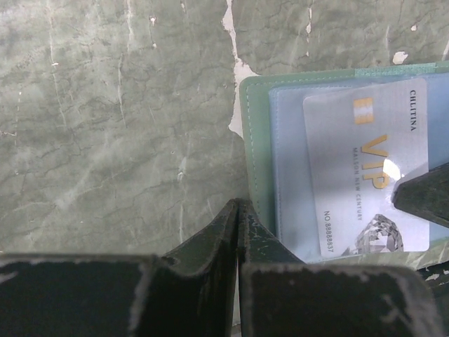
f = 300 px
Q: How far ahead of the fingertips is the pale grey VIP card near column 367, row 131, measured along the gripper's pointing direction, in centimetres? Reply in plain English.
A: Approximately 2.6 cm.
Q: Measure the sideways offset of the pale grey VIP card from the jaws. Report lengths in centimetres. Reply in plain English.
A: It's 6.1 cm to the right.
